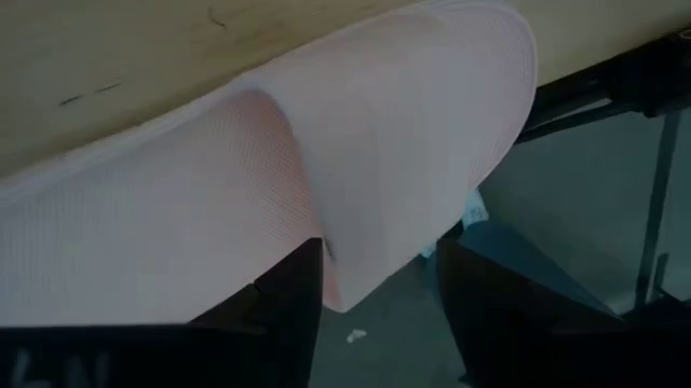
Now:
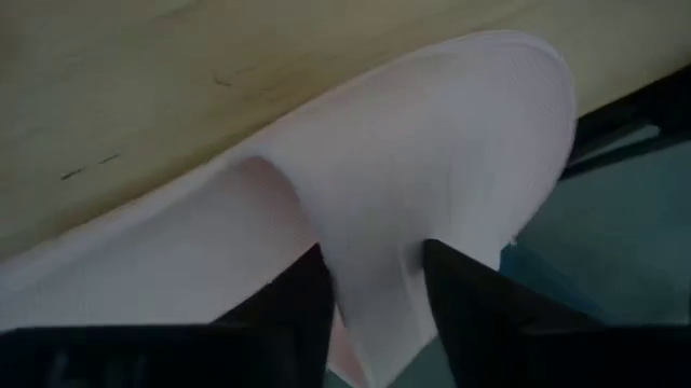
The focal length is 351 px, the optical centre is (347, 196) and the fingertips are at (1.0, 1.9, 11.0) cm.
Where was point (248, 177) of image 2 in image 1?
[244, 109]
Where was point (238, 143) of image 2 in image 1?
[236, 76]
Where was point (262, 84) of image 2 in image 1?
[255, 27]
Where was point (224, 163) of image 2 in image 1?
[223, 94]
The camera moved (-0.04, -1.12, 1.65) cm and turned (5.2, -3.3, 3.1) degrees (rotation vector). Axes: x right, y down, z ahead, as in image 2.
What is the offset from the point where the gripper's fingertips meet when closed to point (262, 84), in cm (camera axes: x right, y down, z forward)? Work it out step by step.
In image 1: (255, 27)
Lens distortion: small, but the point shifts too little to triangulate reliably
Estimated depth ≈ 13.6 cm
Right of the camera = (x - centre x) · depth / focal length = (262 - 347) · 13.6 / 351 = -3.3 cm
Down from the camera = (y - centre y) · depth / focal length = (84 - 196) · 13.6 / 351 = -4.3 cm
From the fingertips = (right, down, depth) - fingertips = (-3.3, -4.3, 13.6) - (1.0, 1.9, 11.0) = (-4.3, -6.2, 2.6) cm
Would the fingertips close on that exact spot? no
